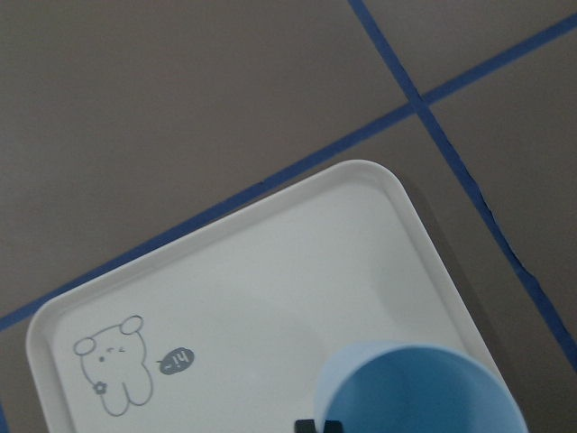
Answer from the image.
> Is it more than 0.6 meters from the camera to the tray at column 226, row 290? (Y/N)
N
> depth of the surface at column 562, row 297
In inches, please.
About 11.1 inches from the camera.
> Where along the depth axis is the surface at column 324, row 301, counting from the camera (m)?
0.303 meters.
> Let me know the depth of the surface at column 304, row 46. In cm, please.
About 34.0 centimeters.
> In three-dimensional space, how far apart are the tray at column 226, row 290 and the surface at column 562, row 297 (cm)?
Approximately 23.3 centimeters.
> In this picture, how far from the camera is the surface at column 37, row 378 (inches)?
Maybe 12.5 inches.
